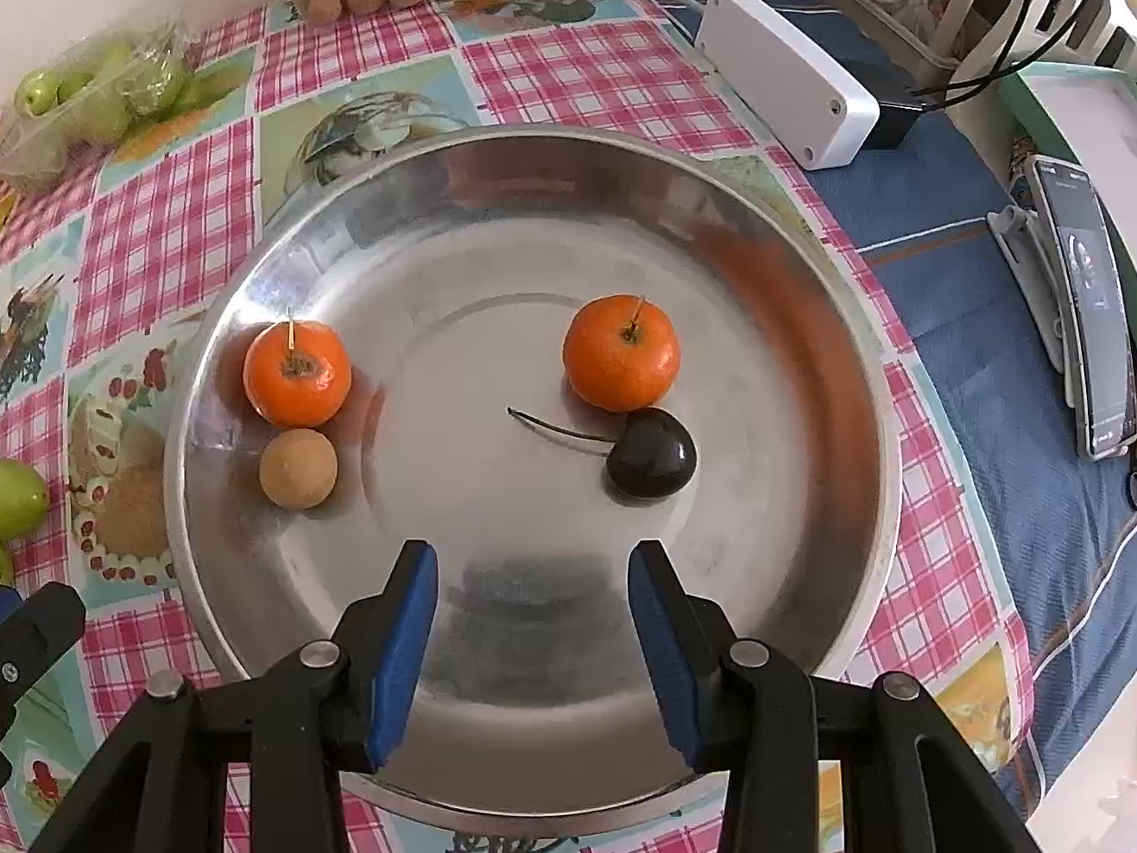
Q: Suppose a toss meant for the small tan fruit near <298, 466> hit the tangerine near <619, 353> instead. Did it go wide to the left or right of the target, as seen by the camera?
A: right
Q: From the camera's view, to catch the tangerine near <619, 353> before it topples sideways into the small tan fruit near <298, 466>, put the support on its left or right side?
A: left
